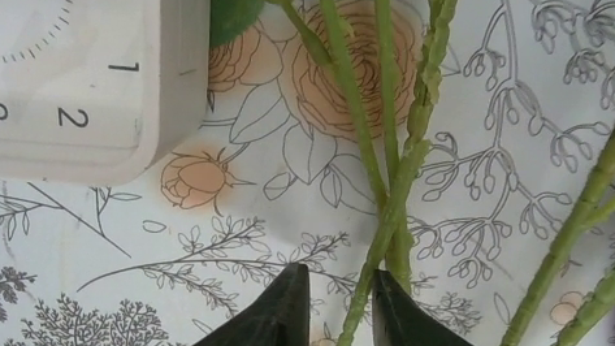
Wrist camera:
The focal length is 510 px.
<question>whats the distance gripper tips -> the white square clock at <40, 31>
Tell me briefly.</question>
<answer>My estimate: 95 millimetres.</answer>
